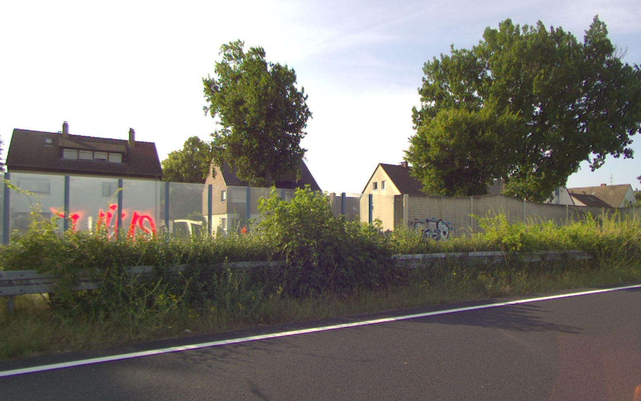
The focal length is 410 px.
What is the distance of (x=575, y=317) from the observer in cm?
627

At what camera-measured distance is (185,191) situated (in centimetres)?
6944

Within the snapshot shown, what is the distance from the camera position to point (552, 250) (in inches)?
466

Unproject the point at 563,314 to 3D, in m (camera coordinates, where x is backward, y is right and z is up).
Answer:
(-6.48, 3.88, -1.74)

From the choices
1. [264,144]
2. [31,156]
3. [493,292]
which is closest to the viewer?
[493,292]

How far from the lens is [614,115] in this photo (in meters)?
32.6

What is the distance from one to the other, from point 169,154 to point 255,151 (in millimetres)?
54795

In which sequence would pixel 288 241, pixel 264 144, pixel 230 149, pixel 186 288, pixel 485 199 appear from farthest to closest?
pixel 485 199, pixel 264 144, pixel 230 149, pixel 288 241, pixel 186 288

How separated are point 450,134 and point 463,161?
261 cm

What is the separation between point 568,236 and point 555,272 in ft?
6.57

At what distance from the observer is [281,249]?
738cm

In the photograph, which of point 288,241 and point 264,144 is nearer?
point 288,241

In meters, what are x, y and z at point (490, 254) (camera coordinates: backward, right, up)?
(-10.29, 4.30, -1.31)

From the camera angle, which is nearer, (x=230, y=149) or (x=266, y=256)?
(x=266, y=256)

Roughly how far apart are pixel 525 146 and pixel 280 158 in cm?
2645

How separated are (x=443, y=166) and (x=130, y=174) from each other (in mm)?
27373

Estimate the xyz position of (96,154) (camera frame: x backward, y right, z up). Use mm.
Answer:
(-36808, -20068, 3959)

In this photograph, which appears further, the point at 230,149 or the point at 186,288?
the point at 230,149

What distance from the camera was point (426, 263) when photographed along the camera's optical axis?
30.0 feet

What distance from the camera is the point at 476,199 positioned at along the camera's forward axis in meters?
28.9

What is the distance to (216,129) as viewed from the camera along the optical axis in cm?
2585

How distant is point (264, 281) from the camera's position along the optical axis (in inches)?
275

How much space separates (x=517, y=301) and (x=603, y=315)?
135cm
